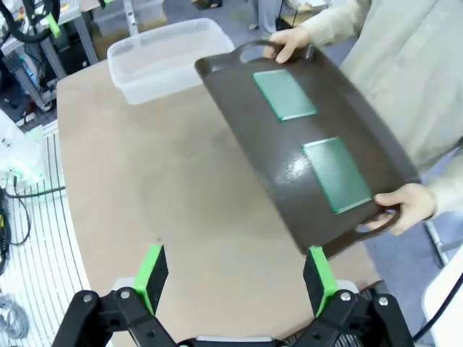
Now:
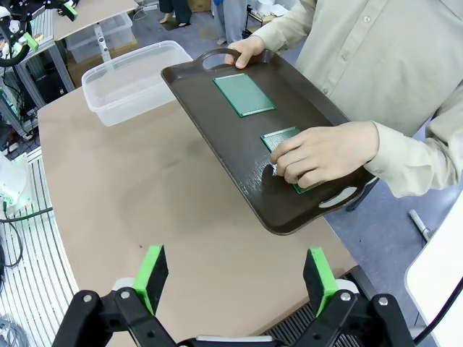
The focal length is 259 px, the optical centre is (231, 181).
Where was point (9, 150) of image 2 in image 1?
[26, 120]
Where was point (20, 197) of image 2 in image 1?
[32, 173]
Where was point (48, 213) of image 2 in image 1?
[60, 192]
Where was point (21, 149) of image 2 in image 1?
[38, 120]
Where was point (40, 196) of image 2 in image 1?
[53, 173]
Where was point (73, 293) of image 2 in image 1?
[80, 279]
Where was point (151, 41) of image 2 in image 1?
[182, 19]
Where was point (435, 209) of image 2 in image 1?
[449, 221]
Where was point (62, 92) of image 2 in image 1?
[85, 65]
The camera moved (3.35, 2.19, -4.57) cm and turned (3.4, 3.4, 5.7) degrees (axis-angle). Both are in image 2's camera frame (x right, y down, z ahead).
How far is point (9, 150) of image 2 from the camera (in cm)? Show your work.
Same point in image 1: (26, 120)
Lens distortion: too large to triangulate
Depth by eye ≈ 158.8 cm
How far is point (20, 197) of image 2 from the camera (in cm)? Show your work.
Same point in image 1: (32, 173)
Lens distortion: too large to triangulate
Depth by eye ≈ 68.0 cm
